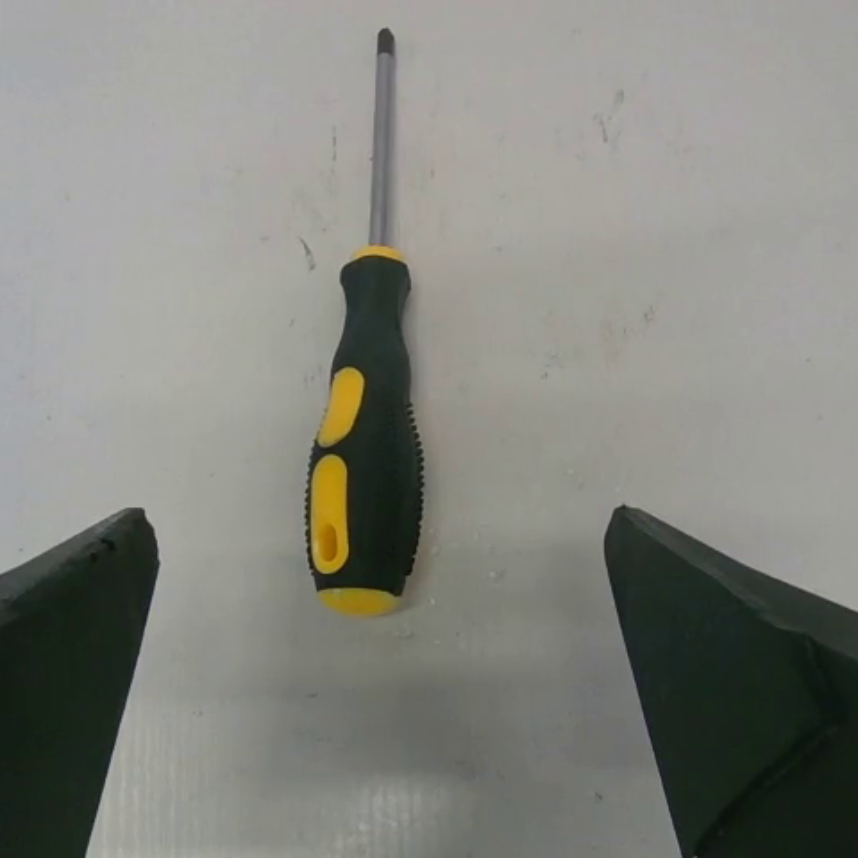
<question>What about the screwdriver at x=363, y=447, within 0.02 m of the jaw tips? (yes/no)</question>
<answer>No</answer>
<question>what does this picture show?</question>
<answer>a screwdriver with a dark green and yellow handle lies on a scuffed whitish surface between two dark gripper fingers.</answer>
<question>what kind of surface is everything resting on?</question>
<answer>it's a plain, pale grey-white surface with some scuffs and specks.</answer>
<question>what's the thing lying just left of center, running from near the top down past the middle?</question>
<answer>it's a screwdriver.</answer>
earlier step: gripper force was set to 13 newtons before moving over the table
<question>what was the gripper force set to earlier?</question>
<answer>it was set to 13 newtons.</answer>
